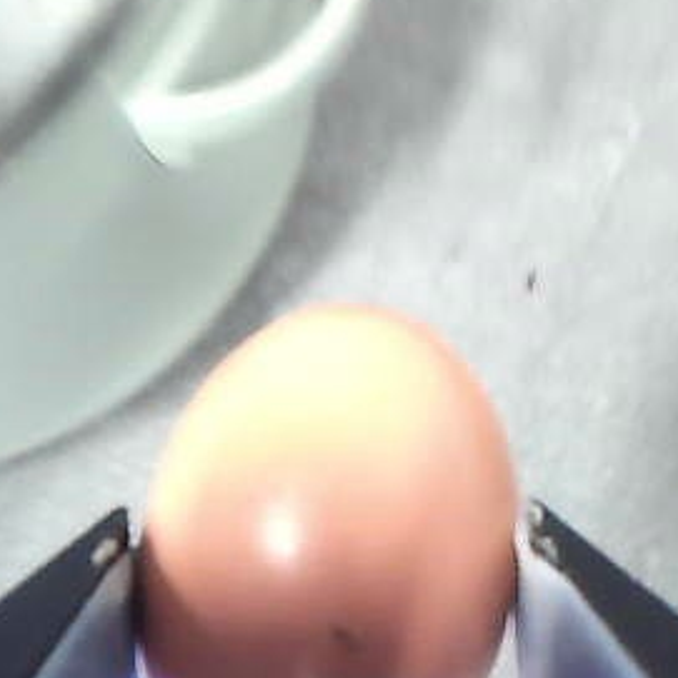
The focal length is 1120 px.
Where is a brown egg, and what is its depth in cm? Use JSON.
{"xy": [326, 554], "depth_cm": 11.0}
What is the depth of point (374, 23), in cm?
37.3
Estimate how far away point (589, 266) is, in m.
0.333
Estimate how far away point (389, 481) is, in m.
0.114
